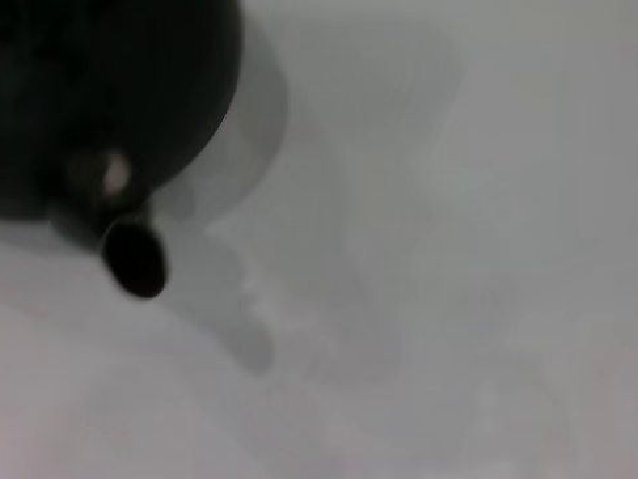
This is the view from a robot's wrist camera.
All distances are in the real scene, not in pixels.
[request] how far apart the spot at (313,8) and the spot at (549,166)
[reply] roughly 11.2 centimetres
[request] What's the range from the camera to the spot at (379,113)?
[reply] roughly 30.2 centimetres
[request] What's the depth of the spot at (313,8) in this frame?
[reply] roughly 31.6 centimetres
[request] How far is the spot at (487,215) away from the spot at (253,446)?
[reply] roughly 11.9 centimetres
[request] Distance of the spot at (423,266) from camera < 63 centimetres? (Y/N)
[reply] Y
[request] how far is it the spot at (423,266) to the spot at (222,127)
[reply] roughly 8.9 centimetres
